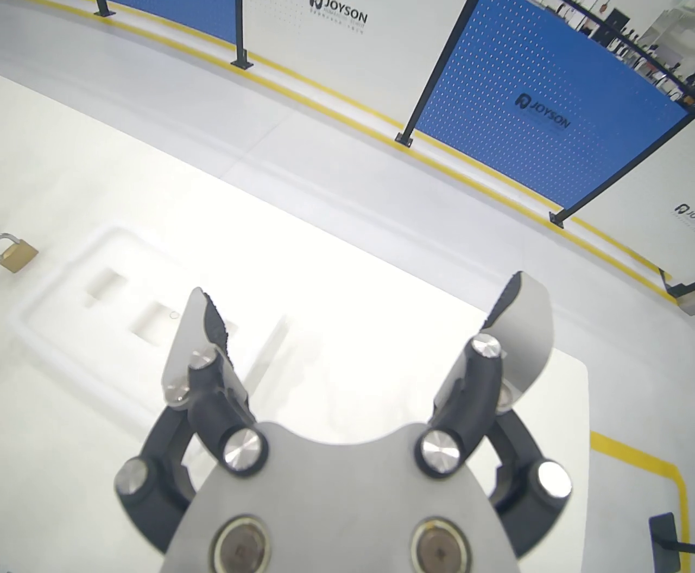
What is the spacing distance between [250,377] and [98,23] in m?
3.350

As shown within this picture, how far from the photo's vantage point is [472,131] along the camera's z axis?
1778mm

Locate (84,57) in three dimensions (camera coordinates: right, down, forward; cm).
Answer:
(-191.2, -157.6, 162.5)

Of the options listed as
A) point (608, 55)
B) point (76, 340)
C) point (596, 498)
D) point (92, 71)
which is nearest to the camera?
point (76, 340)

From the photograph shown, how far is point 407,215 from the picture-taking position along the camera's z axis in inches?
64.84

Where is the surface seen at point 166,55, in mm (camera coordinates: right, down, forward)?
(-1384, -1678, 1826)

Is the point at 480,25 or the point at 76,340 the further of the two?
the point at 480,25

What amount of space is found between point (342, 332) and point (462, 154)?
1999 millimetres

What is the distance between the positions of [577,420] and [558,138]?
1.889 m

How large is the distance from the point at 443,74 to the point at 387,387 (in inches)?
76.51

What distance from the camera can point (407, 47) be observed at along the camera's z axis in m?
1.550

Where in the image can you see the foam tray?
[54,326]

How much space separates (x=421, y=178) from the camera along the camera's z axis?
6.076 ft

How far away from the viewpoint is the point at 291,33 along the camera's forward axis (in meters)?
1.705

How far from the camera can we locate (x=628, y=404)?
1.410m

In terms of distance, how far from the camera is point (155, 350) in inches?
12.50

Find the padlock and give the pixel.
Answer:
(15, 254)

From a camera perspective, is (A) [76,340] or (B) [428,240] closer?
(A) [76,340]

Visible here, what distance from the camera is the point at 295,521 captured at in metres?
0.048
